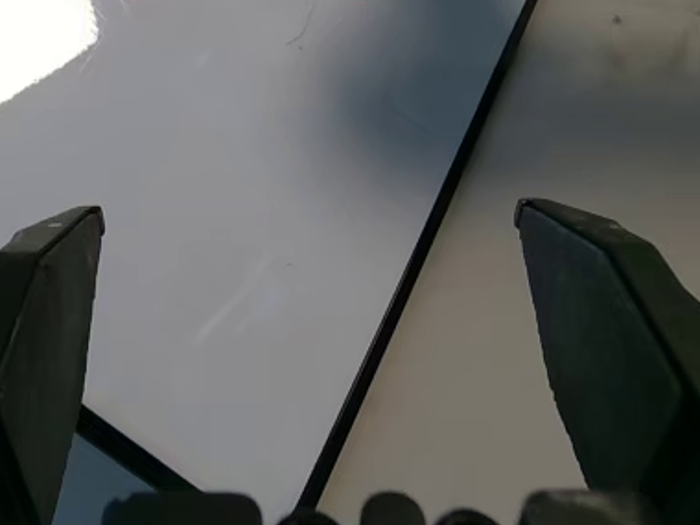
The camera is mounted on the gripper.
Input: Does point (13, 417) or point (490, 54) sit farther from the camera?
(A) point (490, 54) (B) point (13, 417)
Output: (A)
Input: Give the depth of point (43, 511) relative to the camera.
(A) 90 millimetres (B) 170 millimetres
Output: (A)
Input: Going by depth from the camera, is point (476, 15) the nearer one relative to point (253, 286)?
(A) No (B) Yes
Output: (A)
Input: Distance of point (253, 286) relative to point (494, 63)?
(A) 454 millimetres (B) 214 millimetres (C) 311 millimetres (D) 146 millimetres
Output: (D)
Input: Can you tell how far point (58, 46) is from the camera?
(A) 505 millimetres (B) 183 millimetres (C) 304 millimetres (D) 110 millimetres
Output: (B)
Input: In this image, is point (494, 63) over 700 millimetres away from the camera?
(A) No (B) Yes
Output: (A)
